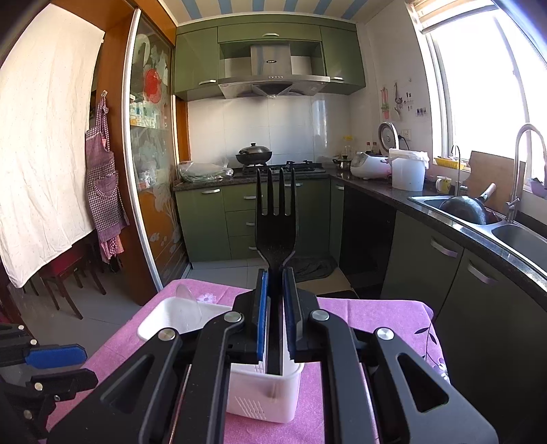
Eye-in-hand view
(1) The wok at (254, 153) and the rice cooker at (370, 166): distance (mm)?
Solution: approximately 916 mm
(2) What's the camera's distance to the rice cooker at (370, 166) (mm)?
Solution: approximately 1194 mm
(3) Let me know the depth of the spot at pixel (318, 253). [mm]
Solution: approximately 1860 mm
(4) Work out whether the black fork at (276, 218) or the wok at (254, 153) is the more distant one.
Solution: the wok
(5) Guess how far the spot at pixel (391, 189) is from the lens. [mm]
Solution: approximately 968 mm
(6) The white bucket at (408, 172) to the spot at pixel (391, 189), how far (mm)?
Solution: approximately 137 mm
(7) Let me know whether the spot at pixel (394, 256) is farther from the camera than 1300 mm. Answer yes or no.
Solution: no
